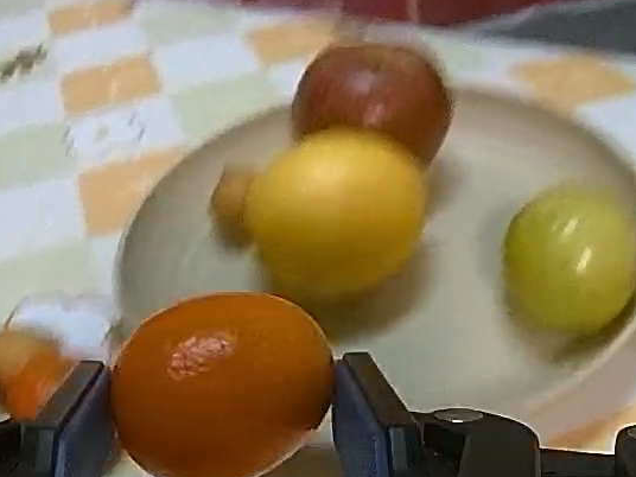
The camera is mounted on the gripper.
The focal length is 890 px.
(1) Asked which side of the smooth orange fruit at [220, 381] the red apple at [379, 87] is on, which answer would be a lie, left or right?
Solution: left
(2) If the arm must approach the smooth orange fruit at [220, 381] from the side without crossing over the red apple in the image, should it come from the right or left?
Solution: left
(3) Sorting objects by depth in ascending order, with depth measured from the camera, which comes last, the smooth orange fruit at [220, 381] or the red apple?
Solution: the red apple
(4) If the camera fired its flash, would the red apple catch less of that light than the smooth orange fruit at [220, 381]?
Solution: yes
